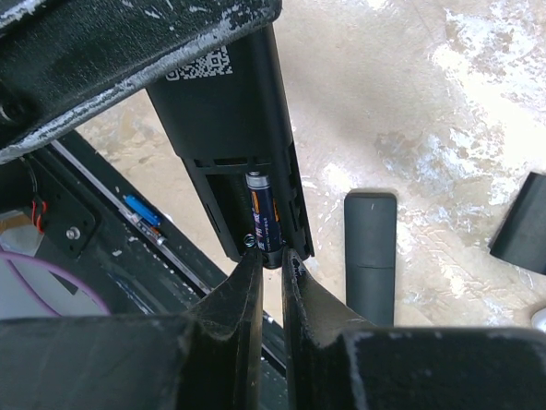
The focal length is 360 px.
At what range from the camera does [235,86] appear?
96 mm

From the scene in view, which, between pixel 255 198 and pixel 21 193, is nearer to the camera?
pixel 255 198

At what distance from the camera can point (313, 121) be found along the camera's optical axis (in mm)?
274

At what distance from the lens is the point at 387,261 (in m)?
0.271

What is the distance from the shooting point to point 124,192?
37.2 centimetres

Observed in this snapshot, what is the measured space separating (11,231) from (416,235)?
1.461ft

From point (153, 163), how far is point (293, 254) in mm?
241

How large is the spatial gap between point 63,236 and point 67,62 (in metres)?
0.354

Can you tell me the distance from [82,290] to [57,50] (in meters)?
0.372

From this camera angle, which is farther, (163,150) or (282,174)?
(163,150)

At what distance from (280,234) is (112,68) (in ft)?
0.260

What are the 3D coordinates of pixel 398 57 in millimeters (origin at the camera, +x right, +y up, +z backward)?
(84, 99, -243)

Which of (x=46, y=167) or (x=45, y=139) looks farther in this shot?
(x=46, y=167)

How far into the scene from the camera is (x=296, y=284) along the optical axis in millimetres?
103

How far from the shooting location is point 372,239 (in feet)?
0.885

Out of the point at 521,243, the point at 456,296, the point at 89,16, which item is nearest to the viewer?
the point at 89,16

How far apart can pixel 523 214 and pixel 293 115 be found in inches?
6.79

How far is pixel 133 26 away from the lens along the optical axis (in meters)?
0.080

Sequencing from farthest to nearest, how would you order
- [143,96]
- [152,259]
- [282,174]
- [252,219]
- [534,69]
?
[152,259] → [143,96] → [534,69] → [252,219] → [282,174]

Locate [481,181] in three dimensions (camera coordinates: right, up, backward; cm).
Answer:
(14.3, 1.6, -24.5)

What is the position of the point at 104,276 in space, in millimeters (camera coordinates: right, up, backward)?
(-181, -77, -388)

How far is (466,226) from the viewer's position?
0.842ft

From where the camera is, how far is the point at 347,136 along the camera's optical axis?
26.9 centimetres
